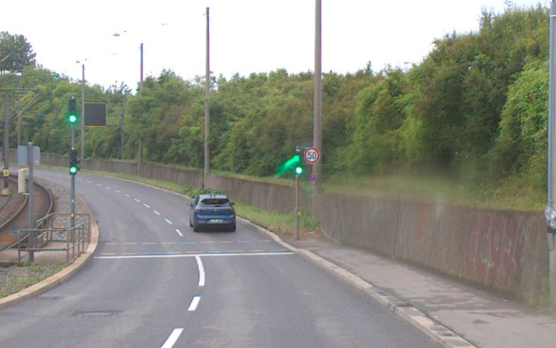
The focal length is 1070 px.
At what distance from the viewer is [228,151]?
70143mm

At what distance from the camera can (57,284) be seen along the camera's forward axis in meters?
24.1

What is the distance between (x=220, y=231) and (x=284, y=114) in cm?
1014

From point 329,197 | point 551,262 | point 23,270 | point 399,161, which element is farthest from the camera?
point 329,197

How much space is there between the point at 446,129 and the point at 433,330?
16.7m

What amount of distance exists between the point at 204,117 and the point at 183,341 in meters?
62.6

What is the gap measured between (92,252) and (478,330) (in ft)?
73.0

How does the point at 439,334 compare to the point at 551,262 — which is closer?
the point at 439,334

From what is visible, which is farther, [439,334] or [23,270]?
[23,270]

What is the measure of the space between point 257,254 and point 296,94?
27.8 meters

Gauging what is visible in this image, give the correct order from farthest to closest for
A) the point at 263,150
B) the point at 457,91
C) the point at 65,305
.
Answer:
the point at 263,150 > the point at 457,91 > the point at 65,305

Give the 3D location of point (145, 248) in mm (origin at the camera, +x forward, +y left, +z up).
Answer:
(35844, 4425, -2379)

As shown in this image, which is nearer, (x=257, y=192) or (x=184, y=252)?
(x=184, y=252)

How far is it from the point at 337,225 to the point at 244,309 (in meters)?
21.7

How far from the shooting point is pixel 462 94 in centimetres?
2627

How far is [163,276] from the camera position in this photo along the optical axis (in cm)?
2607

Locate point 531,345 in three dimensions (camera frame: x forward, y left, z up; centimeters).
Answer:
(1121, -270, -174)

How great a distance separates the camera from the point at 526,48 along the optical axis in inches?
965

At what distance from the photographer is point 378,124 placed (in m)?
39.7

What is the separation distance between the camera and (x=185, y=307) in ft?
59.2

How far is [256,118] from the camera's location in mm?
58633

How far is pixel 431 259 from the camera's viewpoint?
24585 millimetres

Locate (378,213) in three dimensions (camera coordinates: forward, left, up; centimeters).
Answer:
(3211, -302, -112)
